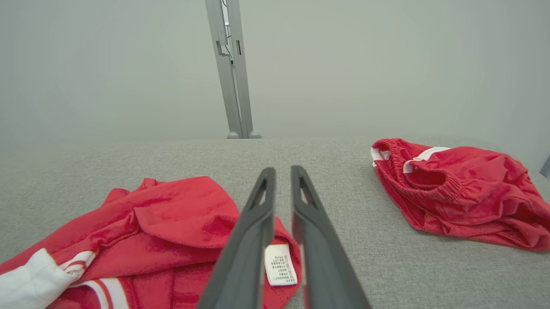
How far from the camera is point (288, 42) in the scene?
615 mm

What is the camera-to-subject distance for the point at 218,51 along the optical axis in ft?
2.107

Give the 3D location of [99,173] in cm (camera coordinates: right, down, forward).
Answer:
(-26.7, 3.0, 36.5)

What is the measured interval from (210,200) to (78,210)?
0.176 meters

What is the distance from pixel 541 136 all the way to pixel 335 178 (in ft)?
2.620

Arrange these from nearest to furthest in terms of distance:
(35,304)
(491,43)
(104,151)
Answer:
(35,304) → (104,151) → (491,43)

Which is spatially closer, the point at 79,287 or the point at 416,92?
the point at 79,287

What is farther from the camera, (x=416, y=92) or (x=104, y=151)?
(x=416, y=92)

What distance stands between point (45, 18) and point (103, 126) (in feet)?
1.089

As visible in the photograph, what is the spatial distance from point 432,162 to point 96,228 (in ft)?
1.193

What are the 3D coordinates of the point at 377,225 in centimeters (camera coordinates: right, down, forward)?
(10.8, 7.4, 25.6)

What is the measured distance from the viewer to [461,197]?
215 mm

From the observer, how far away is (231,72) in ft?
2.202

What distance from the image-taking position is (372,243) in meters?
0.237

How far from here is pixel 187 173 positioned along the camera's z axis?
13.76 inches

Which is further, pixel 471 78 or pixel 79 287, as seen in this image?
pixel 471 78

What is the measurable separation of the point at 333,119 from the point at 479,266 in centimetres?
54.4

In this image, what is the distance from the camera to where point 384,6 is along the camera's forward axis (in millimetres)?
556

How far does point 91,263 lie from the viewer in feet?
0.658

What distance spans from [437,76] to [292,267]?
0.663 m

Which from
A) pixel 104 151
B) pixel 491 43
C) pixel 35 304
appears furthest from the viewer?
pixel 491 43

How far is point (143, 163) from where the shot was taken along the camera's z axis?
1.273 ft

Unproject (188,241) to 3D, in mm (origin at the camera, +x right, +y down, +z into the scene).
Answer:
(-67, 67, 187)
